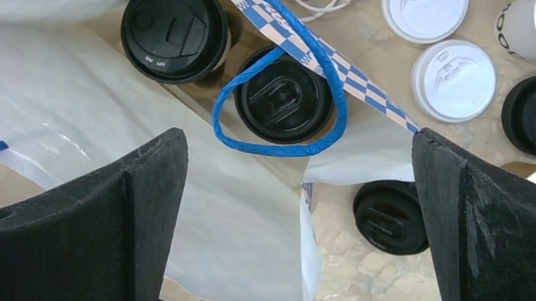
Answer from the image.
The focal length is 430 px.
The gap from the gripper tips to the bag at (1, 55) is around 9.2 inches.
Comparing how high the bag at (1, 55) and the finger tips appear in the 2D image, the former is higher.
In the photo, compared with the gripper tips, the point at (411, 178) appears lower.
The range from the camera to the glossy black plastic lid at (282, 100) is 14.4 inches.
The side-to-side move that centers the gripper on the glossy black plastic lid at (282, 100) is 0.7 inches left.
